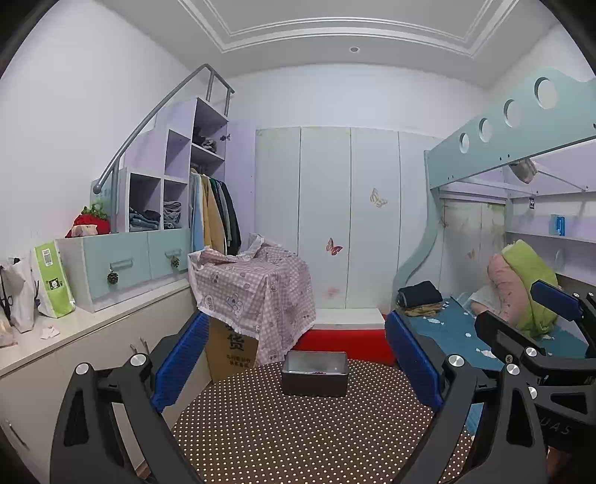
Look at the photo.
Question: Tell which is farther away: the red step at (342, 340) or the small dark grey open box at (314, 375).
Answer: the red step

Question: The point at (451, 308): how much farther than the pink checked cloth at (257, 286), in feet?
Answer: 1.3 ft

Question: From where the camera stands, is the point at (317, 325) or the cardboard carton at (231, 349) closer?
Answer: the cardboard carton at (231, 349)

